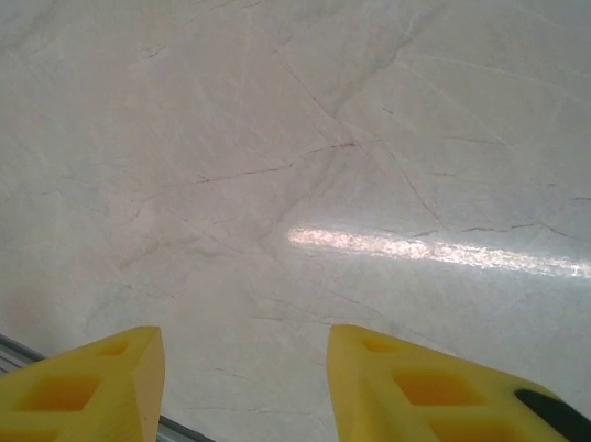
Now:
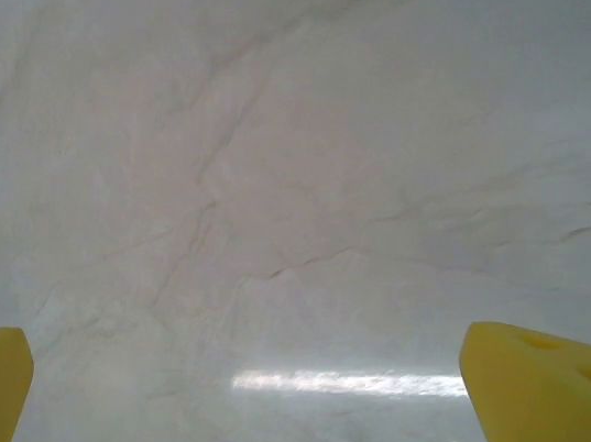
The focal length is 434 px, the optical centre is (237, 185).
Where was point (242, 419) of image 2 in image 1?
hidden
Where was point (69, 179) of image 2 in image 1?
[163, 87]
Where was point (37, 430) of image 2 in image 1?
[137, 317]
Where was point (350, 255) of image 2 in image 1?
[534, 232]
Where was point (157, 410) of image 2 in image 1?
[261, 329]
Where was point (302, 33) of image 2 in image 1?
out of view
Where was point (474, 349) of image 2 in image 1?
on the gripper
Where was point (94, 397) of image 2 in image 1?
[193, 304]
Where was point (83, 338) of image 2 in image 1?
[181, 252]
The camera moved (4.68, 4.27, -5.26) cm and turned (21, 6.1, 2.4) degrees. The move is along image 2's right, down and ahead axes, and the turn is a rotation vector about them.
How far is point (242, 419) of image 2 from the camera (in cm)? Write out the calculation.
Same point in image 1: hidden, so can't triangulate
Depth ≈ 26.0 cm
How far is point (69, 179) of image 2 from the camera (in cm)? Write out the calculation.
Same point in image 1: (163, 87)
Lens distortion: small
Without the rotation = (163, 87) rotated by (-21, -6.1, -2.4) degrees = (114, 252)
Disparity in y = 252 - 179 = 73 px
Pixels from centre = 252 - 185 = 67 px
Depth = (focal length × move down - pixels from centre × move ahead) / disparity = (434 × 4.27 - 67 × (-5.26)) / 73 = (1853.18 - (-352.42)) / 73 = 2205.6 / 73 = 30.2 cm
